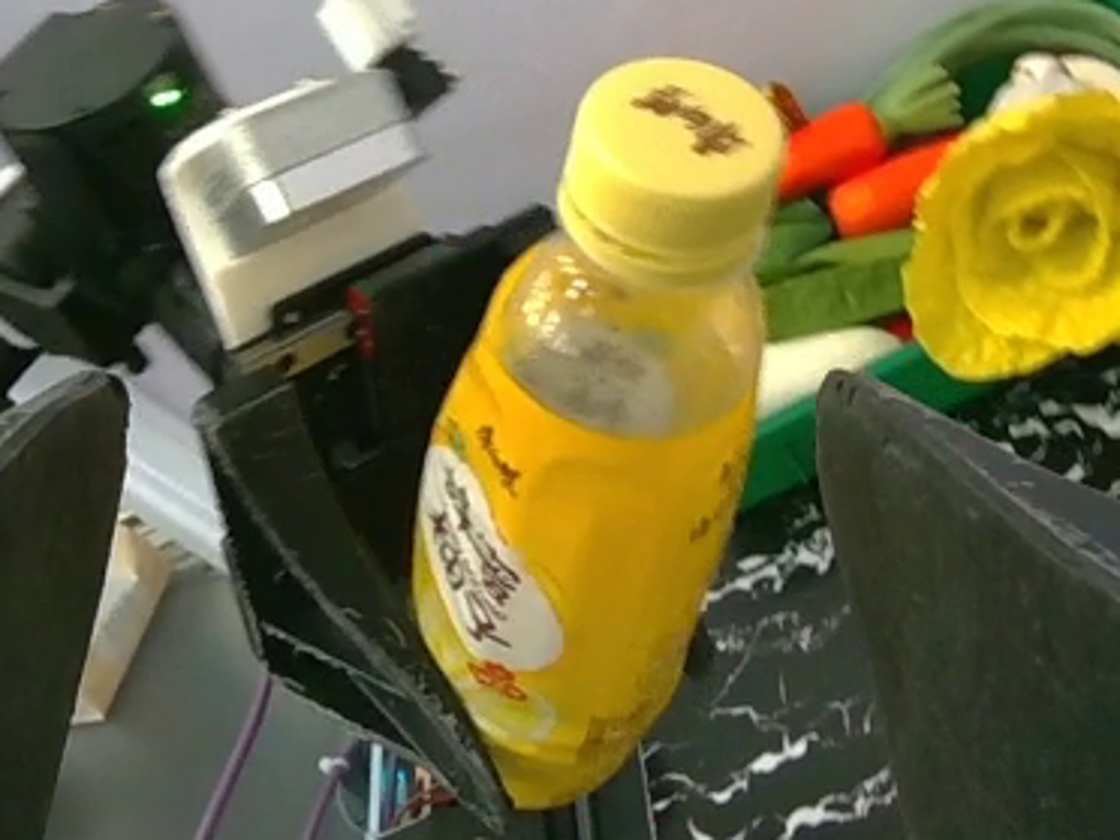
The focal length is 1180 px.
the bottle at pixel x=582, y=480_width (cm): 5
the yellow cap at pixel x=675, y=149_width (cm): 3
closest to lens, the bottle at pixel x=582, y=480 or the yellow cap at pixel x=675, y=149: yellow cap
